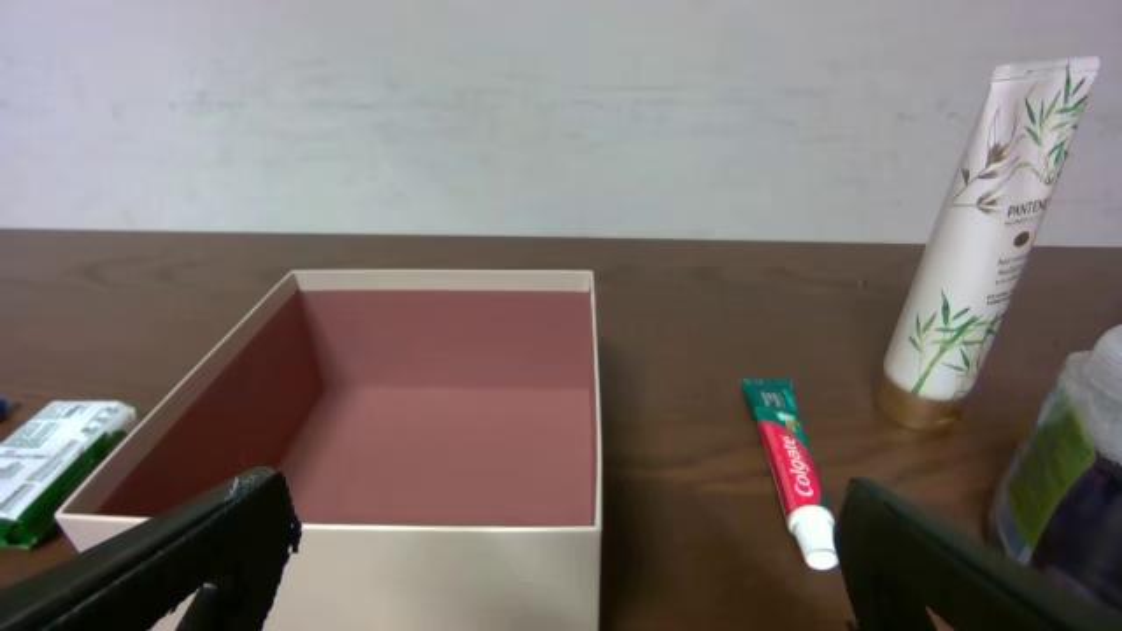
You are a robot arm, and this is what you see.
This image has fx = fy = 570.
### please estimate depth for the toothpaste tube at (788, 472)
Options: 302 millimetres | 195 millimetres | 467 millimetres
302 millimetres

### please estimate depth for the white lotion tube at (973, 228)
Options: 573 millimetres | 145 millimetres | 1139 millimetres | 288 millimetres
288 millimetres

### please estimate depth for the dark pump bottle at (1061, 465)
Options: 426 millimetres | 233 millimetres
233 millimetres

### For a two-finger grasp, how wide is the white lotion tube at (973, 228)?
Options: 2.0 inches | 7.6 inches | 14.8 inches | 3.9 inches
2.0 inches

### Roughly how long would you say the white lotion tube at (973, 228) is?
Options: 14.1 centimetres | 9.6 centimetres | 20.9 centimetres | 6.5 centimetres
20.9 centimetres

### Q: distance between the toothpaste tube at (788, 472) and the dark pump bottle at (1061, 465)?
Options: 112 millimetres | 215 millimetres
112 millimetres

